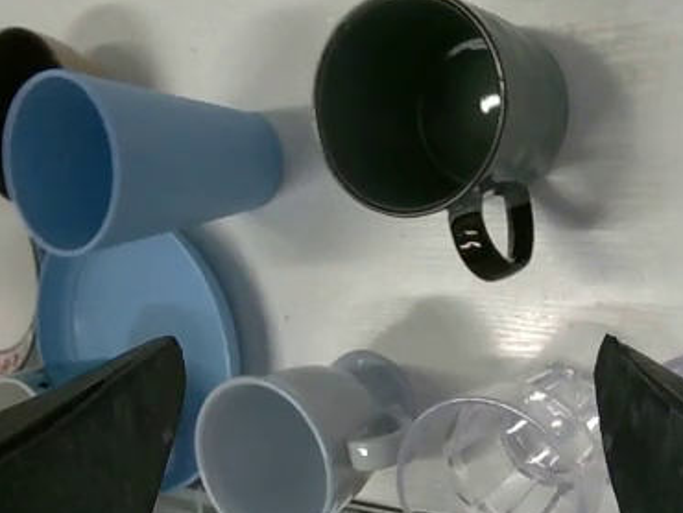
(1) Is point (645, 17) at less than 10 cm from the camera?
Solution: No.
(2) the depth at point (682, 286)? I need it in cm.
Solution: 31.6 cm.
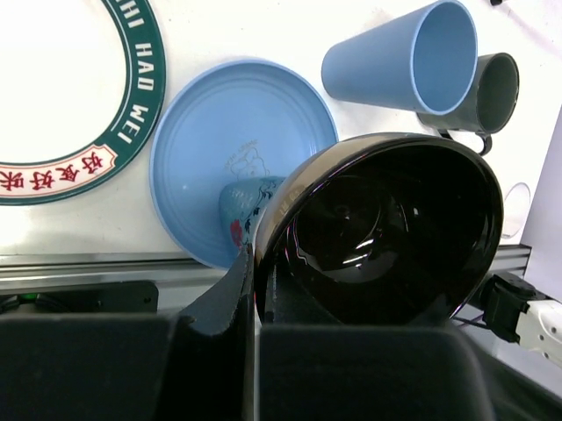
(3) Is point (100, 223) at less than 20 cm from the camera?
Solution: No.
(4) the depth at point (185, 288)? I need it in cm.
Solution: 34.6 cm.
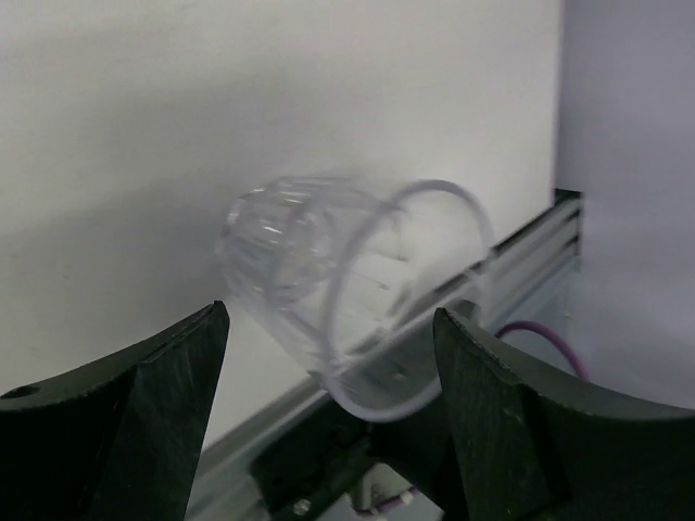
(5) Is point (154, 241) at less than 7.5 cm from the camera?
Solution: No.
(6) the depth at point (629, 325)? I need it in cm.
Solution: 44.6 cm.
